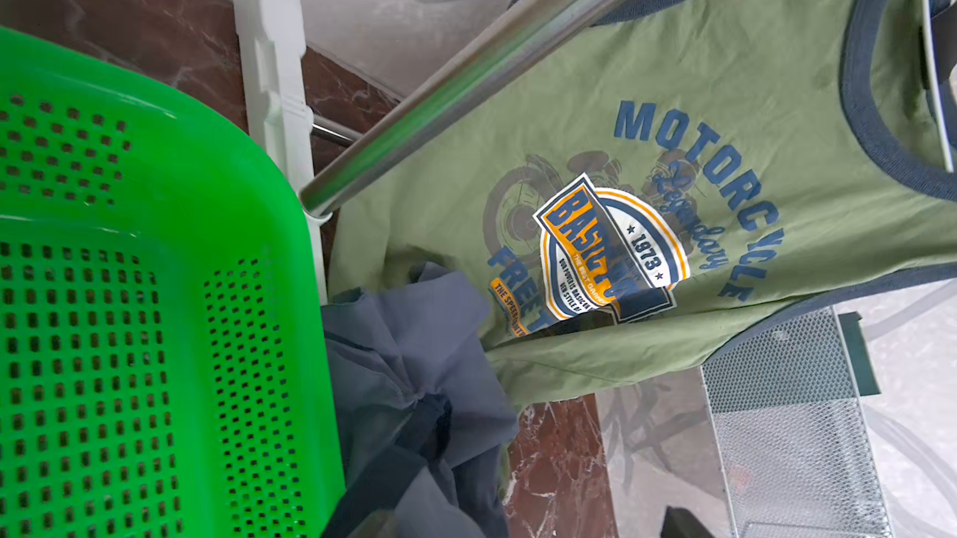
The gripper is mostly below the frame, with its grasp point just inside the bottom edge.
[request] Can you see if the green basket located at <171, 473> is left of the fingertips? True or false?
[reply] true
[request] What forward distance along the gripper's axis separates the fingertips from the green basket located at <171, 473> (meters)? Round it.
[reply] The green basket located at <171, 473> is 0.09 m ahead.
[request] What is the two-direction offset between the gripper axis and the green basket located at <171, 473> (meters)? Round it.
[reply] To line the gripper up with the green basket located at <171, 473> in its own frame, it should move 0.21 m left and 0.09 m down.
